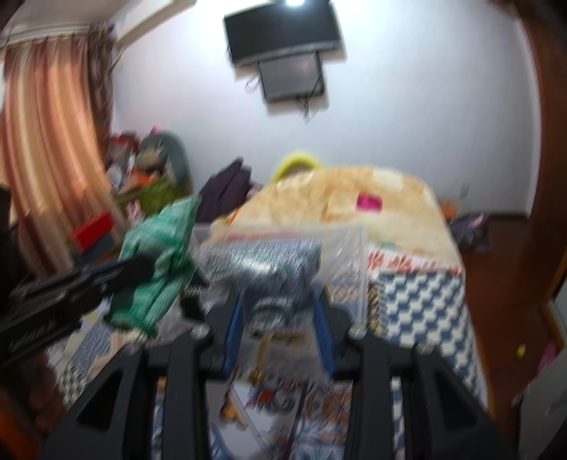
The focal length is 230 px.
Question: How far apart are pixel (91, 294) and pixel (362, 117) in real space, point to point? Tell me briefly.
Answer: Pixel (362, 117) lies at a distance from pixel (91, 294) of about 1.565 m.

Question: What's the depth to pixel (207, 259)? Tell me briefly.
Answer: Pixel (207, 259) has a depth from the camera of 0.126 m.

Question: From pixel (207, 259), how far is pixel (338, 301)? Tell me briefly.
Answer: Taking depth into account, pixel (207, 259) and pixel (338, 301) are 0.175 m apart.

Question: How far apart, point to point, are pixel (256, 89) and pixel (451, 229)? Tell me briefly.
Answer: In the real scene, pixel (256, 89) and pixel (451, 229) are separated by 1.565 m, point to point.

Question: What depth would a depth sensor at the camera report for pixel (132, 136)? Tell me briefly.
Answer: Pixel (132, 136) is at a depth of 1.558 m.

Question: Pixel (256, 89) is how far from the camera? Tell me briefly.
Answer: In camera coordinates, pixel (256, 89) has a depth of 1.347 m.

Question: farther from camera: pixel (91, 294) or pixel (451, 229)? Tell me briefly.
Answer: Out of pixel (91, 294) and pixel (451, 229), the one further from the camera is pixel (451, 229).

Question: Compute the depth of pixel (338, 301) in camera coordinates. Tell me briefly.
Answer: Looking through the camera, pixel (338, 301) is about 0.248 m away.

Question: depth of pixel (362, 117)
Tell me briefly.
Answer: The distance between the lens and pixel (362, 117) is 1.302 m.

